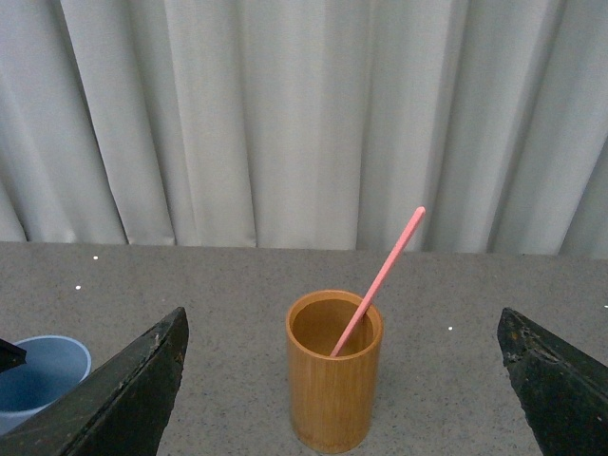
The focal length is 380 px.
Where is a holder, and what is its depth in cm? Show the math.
Location: (332, 389)
Endpoints: (289, 371), (376, 371)
Size in the image = 376 - 289 = 87 px
Physical size ~ 7.2 cm
Depth = focal length * physical size / size in the image = 380 * 7.2 / 87 = 31.4 cm
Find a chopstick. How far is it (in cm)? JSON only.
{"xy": [380, 279], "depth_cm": 32.2}
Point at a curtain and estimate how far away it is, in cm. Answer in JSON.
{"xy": [286, 114], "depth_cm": 54.3}
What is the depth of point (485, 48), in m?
0.521
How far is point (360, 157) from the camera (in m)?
0.588
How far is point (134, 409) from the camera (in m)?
0.074
